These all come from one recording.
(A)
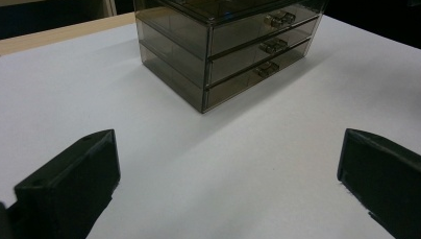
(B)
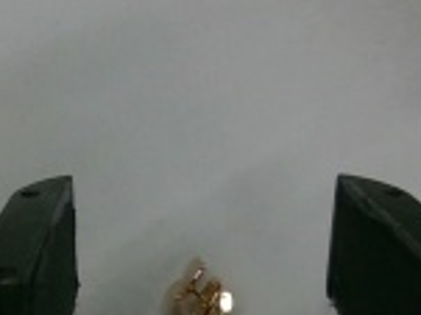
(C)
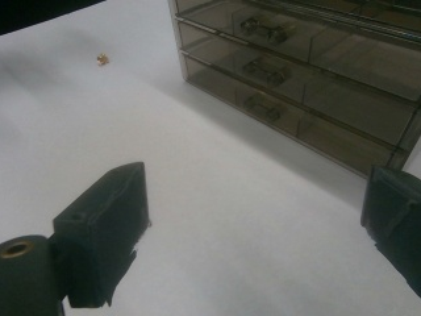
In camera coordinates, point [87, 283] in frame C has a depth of 3 in.
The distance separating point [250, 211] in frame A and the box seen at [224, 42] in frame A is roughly 6 in.
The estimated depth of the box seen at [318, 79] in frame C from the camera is 8 in.
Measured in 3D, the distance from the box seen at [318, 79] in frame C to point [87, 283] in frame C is 7 in.
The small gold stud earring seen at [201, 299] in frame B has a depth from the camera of 5 in.
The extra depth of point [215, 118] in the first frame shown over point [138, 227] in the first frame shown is 4 in.
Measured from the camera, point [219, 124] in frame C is 11 in away.
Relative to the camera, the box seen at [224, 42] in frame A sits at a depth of 9 in.
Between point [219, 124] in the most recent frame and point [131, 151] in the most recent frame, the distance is 3 in.
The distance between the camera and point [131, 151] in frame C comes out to 10 in.
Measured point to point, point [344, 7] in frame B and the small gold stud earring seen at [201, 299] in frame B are 4 in apart.
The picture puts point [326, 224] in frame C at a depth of 7 in.
